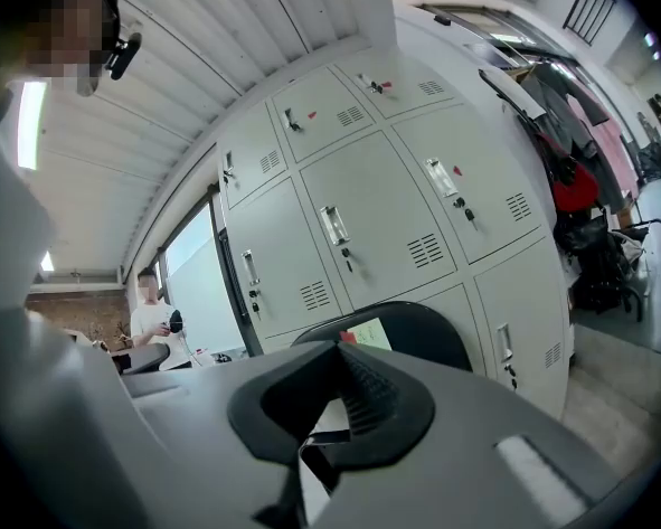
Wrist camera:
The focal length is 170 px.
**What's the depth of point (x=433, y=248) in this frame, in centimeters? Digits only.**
34.0

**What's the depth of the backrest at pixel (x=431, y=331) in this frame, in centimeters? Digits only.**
30.7

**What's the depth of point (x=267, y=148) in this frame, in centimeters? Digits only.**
48.9

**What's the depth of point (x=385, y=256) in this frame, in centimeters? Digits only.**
37.4

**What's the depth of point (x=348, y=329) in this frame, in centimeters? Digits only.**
36.7

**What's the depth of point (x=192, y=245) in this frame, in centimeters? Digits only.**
179.1

